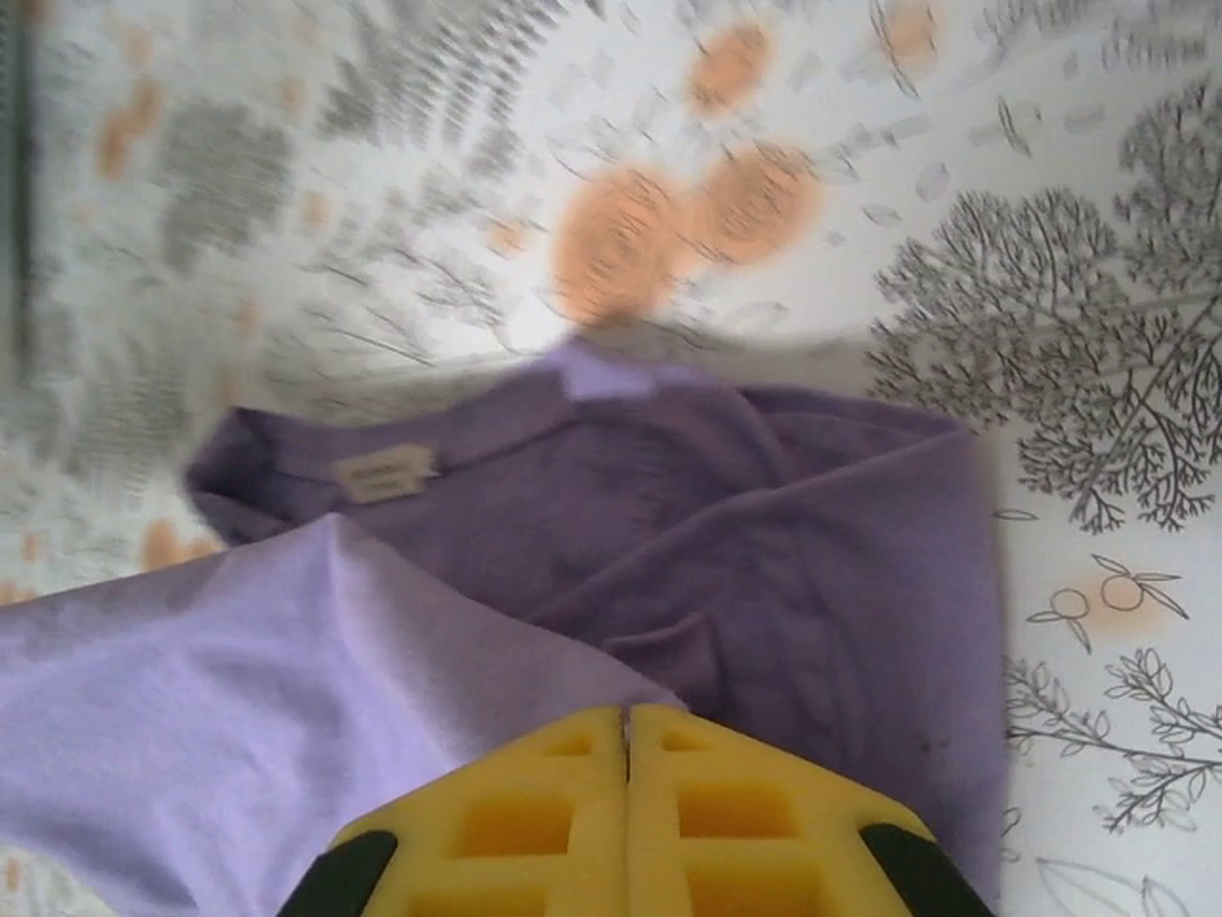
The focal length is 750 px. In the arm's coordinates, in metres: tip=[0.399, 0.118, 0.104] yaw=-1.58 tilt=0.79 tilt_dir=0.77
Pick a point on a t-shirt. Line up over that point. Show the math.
T-shirt: at (766, 535)
Spot straight below the gripper: (847, 645)
Error right in the picture ≈ -0.017 m
Error up in the picture ≈ 0.024 m
Picture right, in the arm's axes = (cos(yaw), sin(yaw)) = (cos(-1.58), sin(-1.58)) = (-0.009, -1.000)
Picture up, in the arm's axes = (-sin(yaw), cos(yaw)) = (1.000, -0.009)
Move = error right × picture right + error up × picture up = -0.017 × (-0.009, -1.000) + 0.024 × (1.000, -0.009) = (0.024, 0.017) m
Target = tip + move = (0.399, 0.118) + (0.024, 0.017) = (0.423, 0.135) m
Distance to move = √(0.024² + 0.017²) = 0.029 m
Already lined up (within 0.02 m)? 0.029 ≥ 0.02, so no
